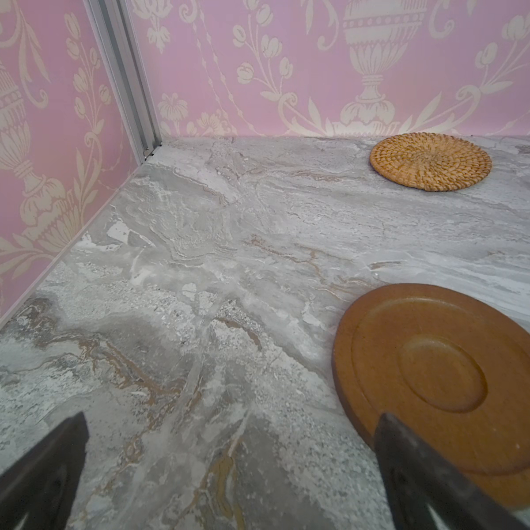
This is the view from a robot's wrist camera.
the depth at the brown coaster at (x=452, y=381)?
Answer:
6.2 in.
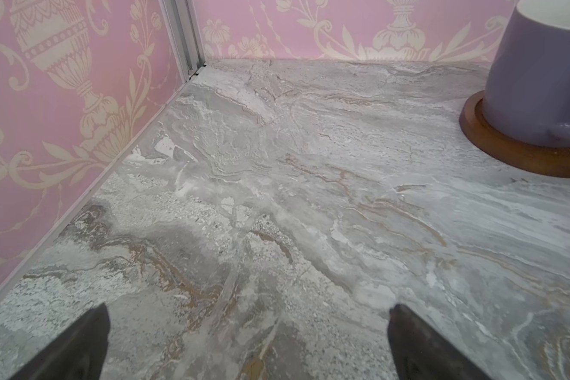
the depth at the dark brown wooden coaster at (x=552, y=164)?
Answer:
8.6 in.
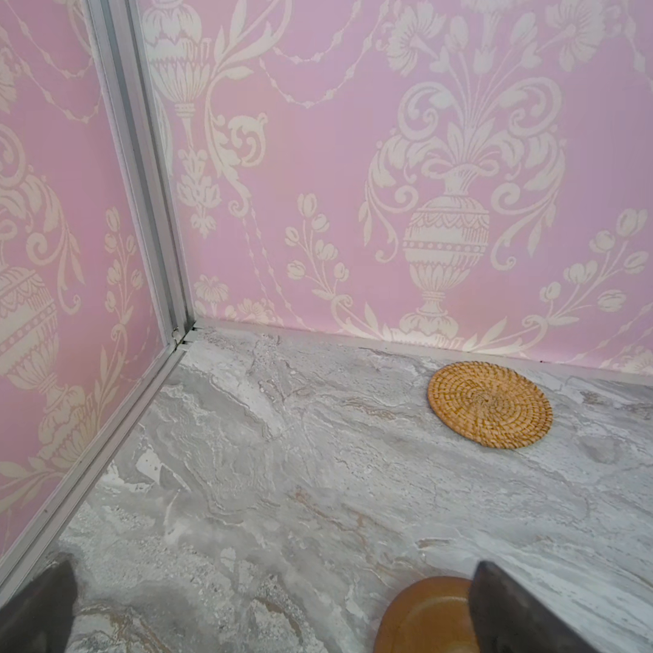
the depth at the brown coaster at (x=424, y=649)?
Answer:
9.5 in.
